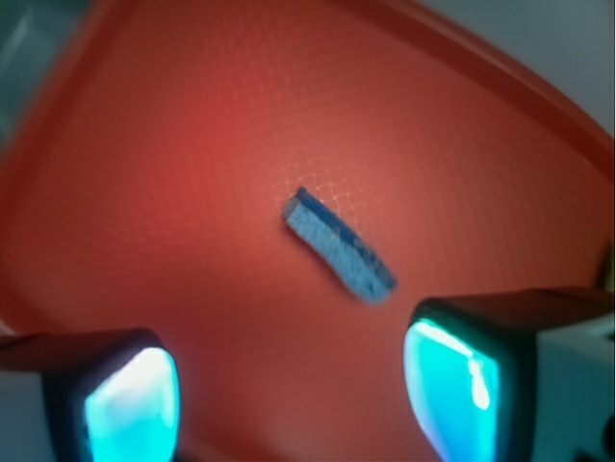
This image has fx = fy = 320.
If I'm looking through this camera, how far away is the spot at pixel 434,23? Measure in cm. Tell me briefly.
Depth: 19 cm.

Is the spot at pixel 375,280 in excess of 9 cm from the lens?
yes

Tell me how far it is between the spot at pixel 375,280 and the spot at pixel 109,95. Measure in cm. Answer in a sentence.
My estimate is 19 cm.

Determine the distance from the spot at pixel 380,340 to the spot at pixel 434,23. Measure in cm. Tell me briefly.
Approximately 20 cm.

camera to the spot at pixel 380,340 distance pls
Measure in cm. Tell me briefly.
Roughly 18 cm from the viewpoint.

